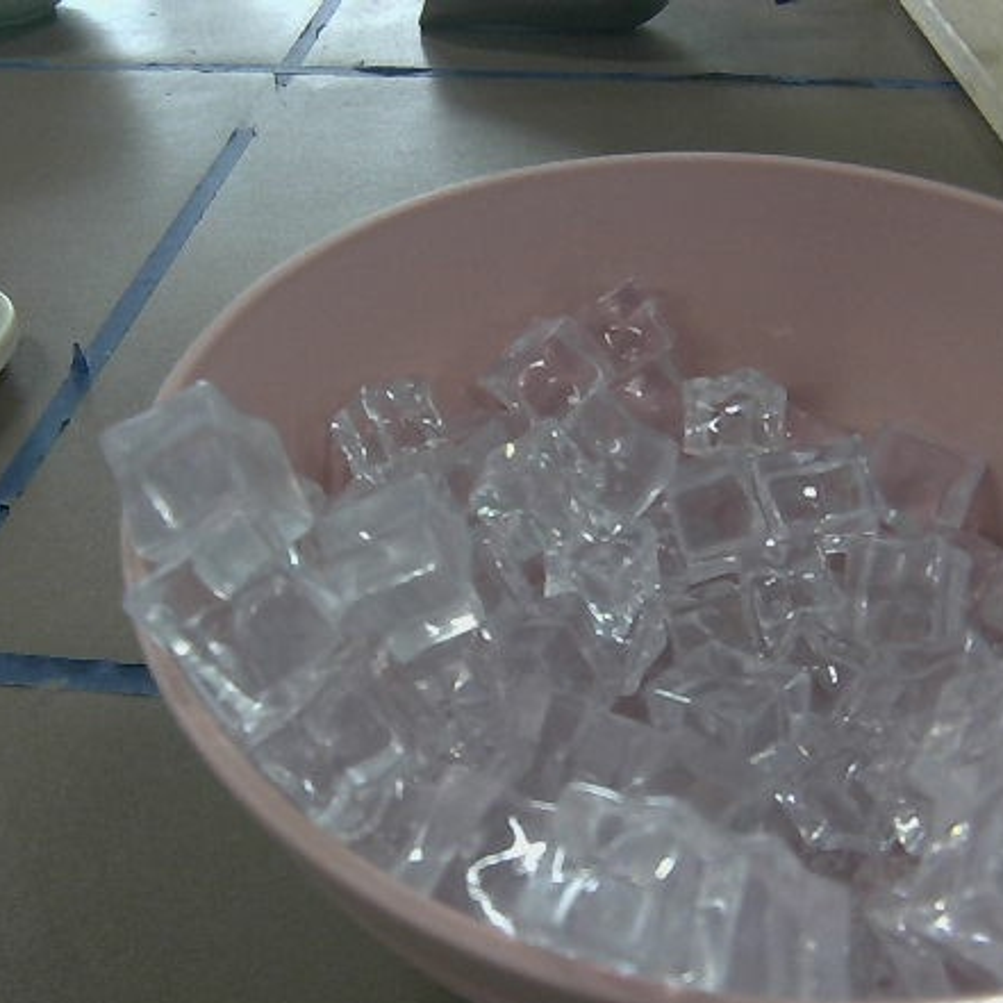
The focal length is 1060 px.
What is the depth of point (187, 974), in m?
0.210
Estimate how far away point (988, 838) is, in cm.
14.4
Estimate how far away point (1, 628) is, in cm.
27.7
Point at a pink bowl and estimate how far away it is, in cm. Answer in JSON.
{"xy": [949, 312], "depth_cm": 24.0}
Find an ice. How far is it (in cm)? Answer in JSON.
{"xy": [192, 460], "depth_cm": 15.8}
